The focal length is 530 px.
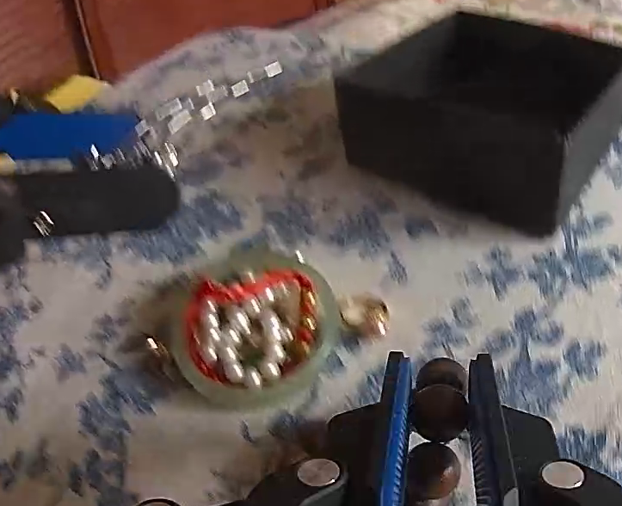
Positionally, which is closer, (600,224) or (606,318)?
(606,318)

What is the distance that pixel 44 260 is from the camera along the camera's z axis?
0.29 meters

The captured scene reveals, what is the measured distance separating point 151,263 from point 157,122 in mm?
162

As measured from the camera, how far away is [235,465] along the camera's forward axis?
18.3 cm

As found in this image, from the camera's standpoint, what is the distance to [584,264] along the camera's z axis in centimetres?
21.6

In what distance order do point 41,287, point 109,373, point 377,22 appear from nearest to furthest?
point 109,373, point 41,287, point 377,22

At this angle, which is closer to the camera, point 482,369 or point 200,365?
point 482,369

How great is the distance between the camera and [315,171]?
0.30 meters

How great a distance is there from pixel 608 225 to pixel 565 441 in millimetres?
120

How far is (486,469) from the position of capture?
0.08 meters

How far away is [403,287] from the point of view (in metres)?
0.23

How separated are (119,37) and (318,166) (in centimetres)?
84.1

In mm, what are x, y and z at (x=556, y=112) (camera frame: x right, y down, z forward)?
(148, -88, 293)

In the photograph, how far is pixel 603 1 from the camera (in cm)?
165.6

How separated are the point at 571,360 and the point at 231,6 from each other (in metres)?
1.19

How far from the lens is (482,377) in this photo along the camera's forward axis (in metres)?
0.10

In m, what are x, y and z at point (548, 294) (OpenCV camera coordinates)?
(0.100, 0.018, 0.208)

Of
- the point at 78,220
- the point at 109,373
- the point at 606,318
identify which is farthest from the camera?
the point at 109,373

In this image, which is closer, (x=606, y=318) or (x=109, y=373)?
(x=606, y=318)

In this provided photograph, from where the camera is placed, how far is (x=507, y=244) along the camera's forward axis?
0.23 m

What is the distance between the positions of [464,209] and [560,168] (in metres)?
0.06

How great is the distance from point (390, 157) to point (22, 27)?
2.834 ft

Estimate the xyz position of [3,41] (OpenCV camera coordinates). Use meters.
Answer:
(-0.575, -0.357, 0.782)
